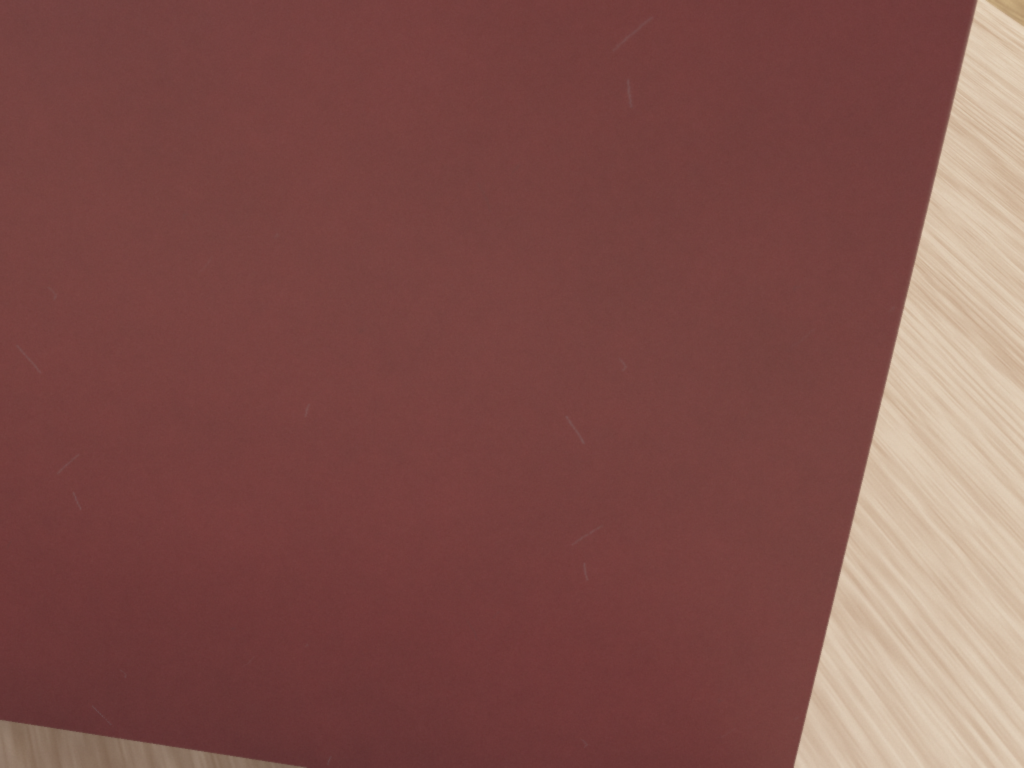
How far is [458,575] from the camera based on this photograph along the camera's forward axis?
20.3cm

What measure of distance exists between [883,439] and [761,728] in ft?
0.338

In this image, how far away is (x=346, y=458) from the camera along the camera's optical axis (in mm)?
193

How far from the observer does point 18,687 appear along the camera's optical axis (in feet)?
0.765

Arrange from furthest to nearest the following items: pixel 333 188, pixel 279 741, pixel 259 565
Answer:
pixel 279 741 → pixel 259 565 → pixel 333 188

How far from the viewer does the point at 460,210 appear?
0.549 ft

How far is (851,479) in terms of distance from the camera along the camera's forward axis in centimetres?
18.2

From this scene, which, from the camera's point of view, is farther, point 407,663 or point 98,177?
point 407,663

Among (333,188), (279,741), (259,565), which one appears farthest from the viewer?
(279,741)

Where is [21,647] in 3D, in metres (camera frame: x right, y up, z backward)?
(-0.073, -0.039, -0.227)

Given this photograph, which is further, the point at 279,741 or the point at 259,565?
the point at 279,741

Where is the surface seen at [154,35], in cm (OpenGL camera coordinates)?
(-3.7, 3.7, -16.0)

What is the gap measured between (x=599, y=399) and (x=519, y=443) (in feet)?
0.041

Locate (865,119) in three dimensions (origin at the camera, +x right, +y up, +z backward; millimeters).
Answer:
(35, 27, -153)

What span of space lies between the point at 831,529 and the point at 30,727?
13.0cm

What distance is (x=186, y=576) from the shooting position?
21.1 cm

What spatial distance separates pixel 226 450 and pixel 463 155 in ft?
0.183

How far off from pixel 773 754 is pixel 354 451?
7.5cm

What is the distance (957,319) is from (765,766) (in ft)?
0.485

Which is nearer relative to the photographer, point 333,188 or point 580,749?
point 333,188

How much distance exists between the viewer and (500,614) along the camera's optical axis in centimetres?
20.6

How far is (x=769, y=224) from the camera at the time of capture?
0.162 m

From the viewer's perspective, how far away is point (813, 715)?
24.5cm
